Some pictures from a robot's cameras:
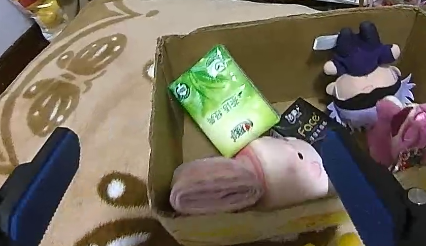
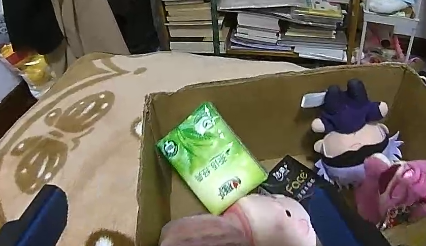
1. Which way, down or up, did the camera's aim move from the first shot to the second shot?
Up
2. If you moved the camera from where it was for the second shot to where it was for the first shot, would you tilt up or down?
Down
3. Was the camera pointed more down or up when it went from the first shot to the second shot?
Up
